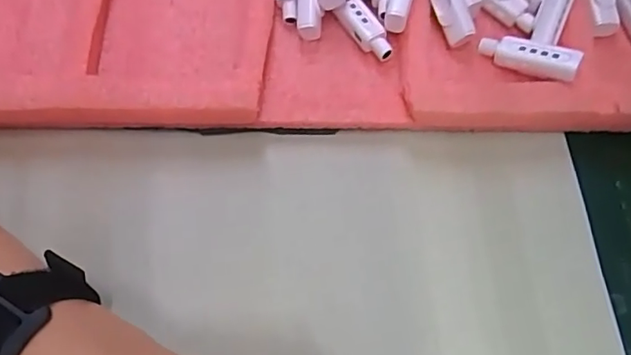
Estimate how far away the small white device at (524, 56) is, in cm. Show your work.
Edges: (478, 47), (579, 69)
True size ~ 6.0 cm
Apparent size = sqrt((579 - 478)**2 + (69 - 47)**2) = 103 px
Focal length ~ 510 px
Depth = focal length * true size / apparent size = 510 * 6.0 / 103 = 29.7 cm
